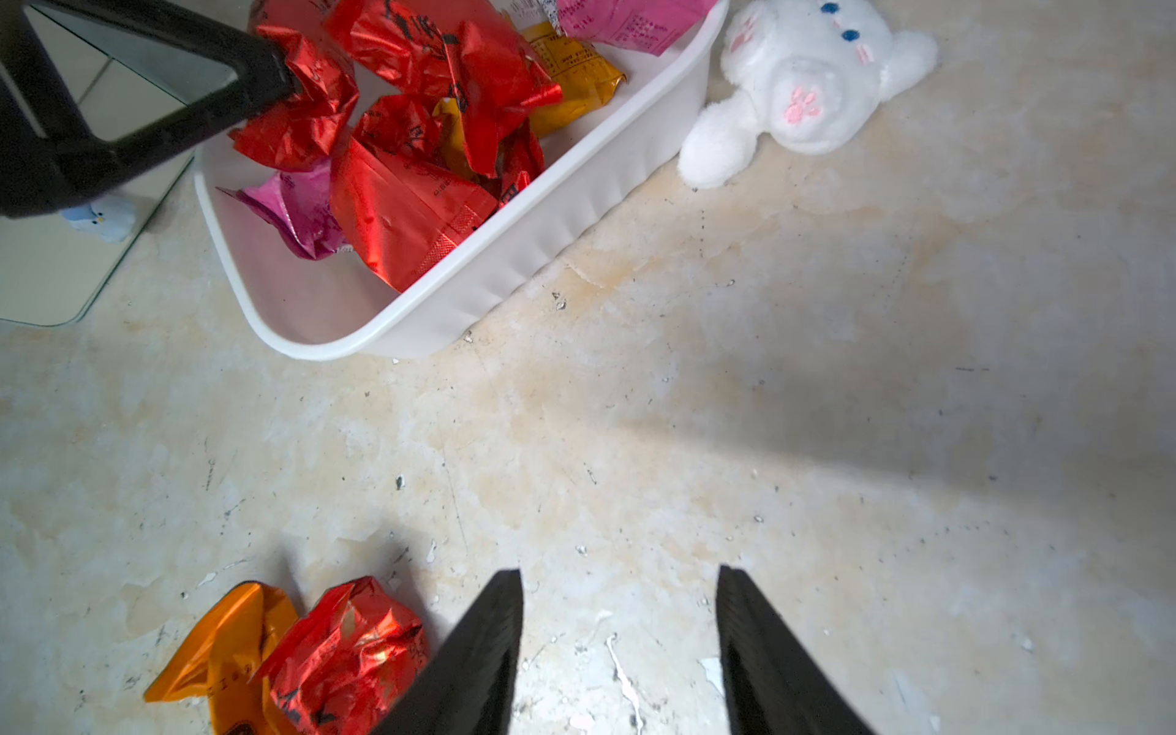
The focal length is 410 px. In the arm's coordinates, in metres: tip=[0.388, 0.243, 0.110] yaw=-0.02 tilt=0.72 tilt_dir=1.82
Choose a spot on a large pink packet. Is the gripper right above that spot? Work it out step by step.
Large pink packet: at (639, 29)
Where the gripper would land: (651, 529)
Offset right in the picture: about 0.005 m (measured in the arm's xy plane; from this camera angle, the point appears left of the landing spot)
Offset up in the picture: about 0.186 m
Picture right, in the arm's axes = (cos(yaw), sin(yaw)) = (cos(-0.02), sin(-0.02)) = (1.000, -0.020)
Picture up, in the arm's axes = (-sin(yaw), cos(yaw)) = (0.020, 1.000)
Move = offset right * picture right + offset up * picture up = 0.005 * (1.000, -0.020) + 0.186 * (0.020, 1.000) = (0.009, 0.186) m
Target = tip + move = (0.388, 0.243) + (0.009, 0.186) = (0.397, 0.429) m
Length of the move = sqrt(0.009^2 + 0.186^2) = 0.186 m
Lined up (within 0.02 m)? 0.186 >= 0.02, so no
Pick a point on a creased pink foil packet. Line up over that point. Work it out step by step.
Creased pink foil packet: at (291, 200)
Where the gripper would land: (651, 529)
Offset right in the picture: about -0.156 m
Offset up in the picture: about 0.136 m
Picture right, in the arm's axes = (cos(yaw), sin(yaw)) = (cos(-0.02), sin(-0.02)) = (1.000, -0.020)
Picture up, in the arm's axes = (-sin(yaw), cos(yaw)) = (0.020, 1.000)
Move = offset right * picture right + offset up * picture up = -0.156 * (1.000, -0.020) + 0.136 * (0.020, 1.000) = (-0.153, 0.139) m
Target = tip + move = (0.388, 0.243) + (-0.153, 0.139) = (0.235, 0.382) m
Length of the move = sqrt((-0.153)^2 + 0.139^2) = 0.207 m
Lined up before the move (within 0.02 m)? 0.207 >= 0.02, so no
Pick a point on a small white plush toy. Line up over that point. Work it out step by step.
Small white plush toy: at (814, 59)
Where the gripper would land: (651, 529)
Offset right in the picture: about 0.075 m
Offset up in the picture: about 0.181 m
Picture right, in the arm's axes = (cos(yaw), sin(yaw)) = (cos(-0.02), sin(-0.02)) = (1.000, -0.020)
Picture up, in the arm's axes = (-sin(yaw), cos(yaw)) = (0.020, 1.000)
Move = offset right * picture right + offset up * picture up = 0.075 * (1.000, -0.020) + 0.181 * (0.020, 1.000) = (0.079, 0.179) m
Target = tip + move = (0.388, 0.243) + (0.079, 0.179) = (0.467, 0.422) m
Length of the move = sqrt(0.079^2 + 0.179^2) = 0.196 m
Lined up before the move (within 0.02 m)? 0.196 >= 0.02, so no
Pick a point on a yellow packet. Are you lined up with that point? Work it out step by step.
Yellow packet: at (577, 67)
Where the gripper would land: (651, 529)
Offset right in the picture: about -0.029 m
Offset up in the picture: about 0.208 m
Picture right, in the arm's axes = (cos(yaw), sin(yaw)) = (cos(-0.02), sin(-0.02)) = (1.000, -0.020)
Picture up, in the arm's axes = (-sin(yaw), cos(yaw)) = (0.020, 1.000)
Move = offset right * picture right + offset up * picture up = -0.029 * (1.000, -0.020) + 0.208 * (0.020, 1.000) = (-0.025, 0.209) m
Target = tip + move = (0.388, 0.243) + (-0.025, 0.209) = (0.363, 0.452) m
Length of the move = sqrt((-0.025)^2 + 0.209^2) = 0.210 m
Lined up (within 0.02 m)? 0.210 >= 0.02, so no
